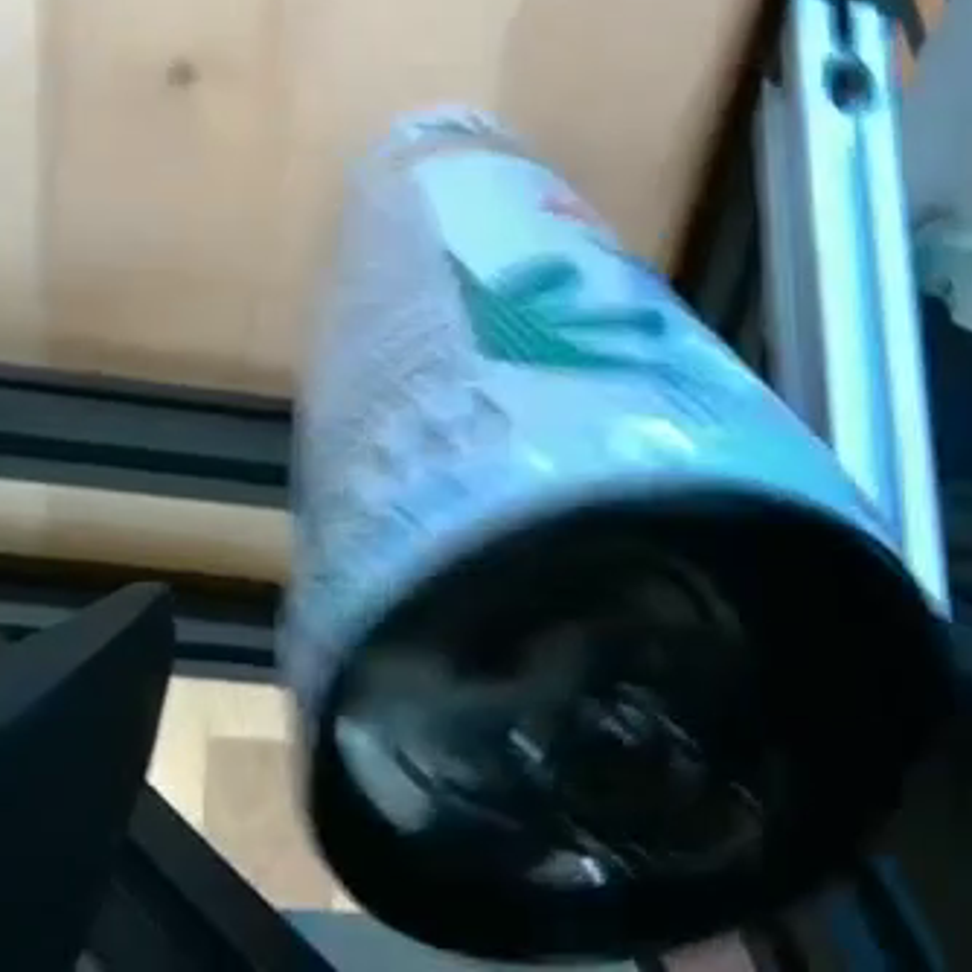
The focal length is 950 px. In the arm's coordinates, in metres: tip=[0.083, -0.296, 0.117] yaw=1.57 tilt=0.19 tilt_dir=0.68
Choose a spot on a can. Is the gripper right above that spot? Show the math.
Can: at (612, 641)
Spot straight below the gripper: (485, 622)
Error right in the image ~ 0.010 m
Error up in the image ~ 0.008 m (measured in the arm's xy plane; from this camera angle, the point appears below the landing spot)
Image right, in the arm's axes = (cos(yaw), sin(yaw)) = (cos(1.57), sin(1.57)) = (0.001, 1.000)
Image up, in the arm's axes = (-sin(yaw), cos(yaw)) = (-1.000, 0.001)
Move = error right * image right + error up * image up = 0.010 * (0.001, 1.000) + 0.008 * (-1.000, 0.001) = (-0.008, 0.010) m
New position = tip + move = (0.083, -0.296) + (-0.008, 0.010) = (0.075, -0.286) m
Length of the move = sqrt((-0.008)**2 + 0.010**2) = 0.013 m
Lined up (within 0.02 m)? 0.013 < 0.02, so yes
